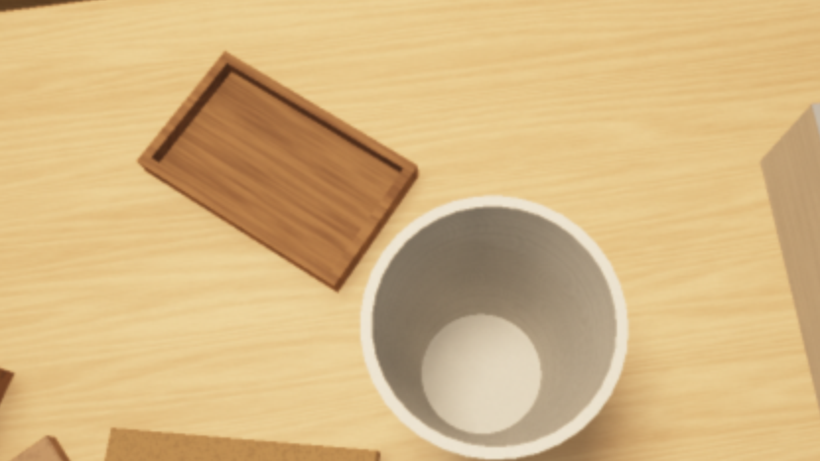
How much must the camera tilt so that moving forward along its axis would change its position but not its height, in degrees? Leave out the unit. 72
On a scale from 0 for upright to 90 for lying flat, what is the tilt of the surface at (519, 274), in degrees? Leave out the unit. 7
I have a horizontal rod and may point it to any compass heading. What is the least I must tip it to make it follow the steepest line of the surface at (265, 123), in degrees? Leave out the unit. 0
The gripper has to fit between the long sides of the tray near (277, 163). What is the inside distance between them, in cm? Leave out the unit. 5.1
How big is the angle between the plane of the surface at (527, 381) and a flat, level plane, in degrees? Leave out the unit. 1
